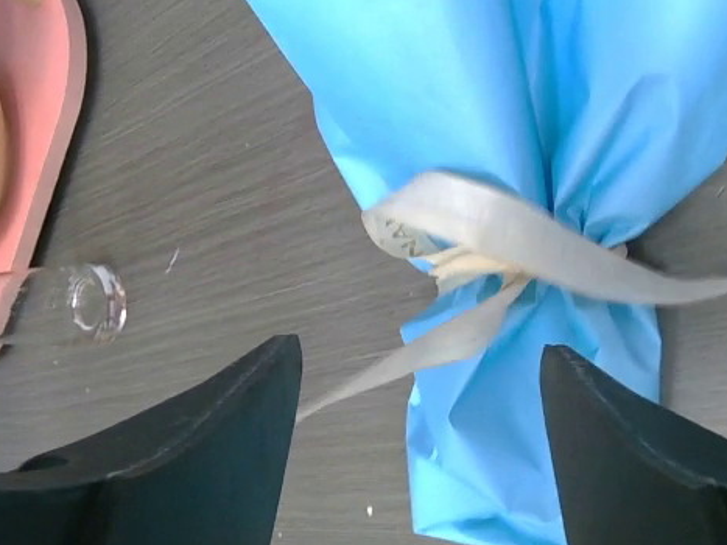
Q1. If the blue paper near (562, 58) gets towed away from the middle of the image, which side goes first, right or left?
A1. right

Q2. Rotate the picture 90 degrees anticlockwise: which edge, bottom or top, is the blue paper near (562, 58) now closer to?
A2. top

